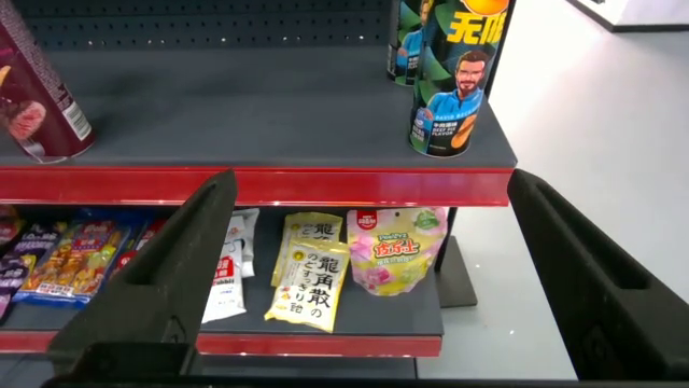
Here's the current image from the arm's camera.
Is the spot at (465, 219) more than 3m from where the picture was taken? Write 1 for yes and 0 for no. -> 0
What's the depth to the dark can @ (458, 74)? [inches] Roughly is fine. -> Maybe 12in.
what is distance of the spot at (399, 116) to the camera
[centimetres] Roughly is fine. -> Somewhere near 42cm.
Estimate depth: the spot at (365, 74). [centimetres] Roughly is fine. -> 49cm or so.
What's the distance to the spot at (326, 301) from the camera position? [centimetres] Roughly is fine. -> About 71cm from the camera.
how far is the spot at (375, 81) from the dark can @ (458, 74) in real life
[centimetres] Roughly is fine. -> They're about 19cm apart.
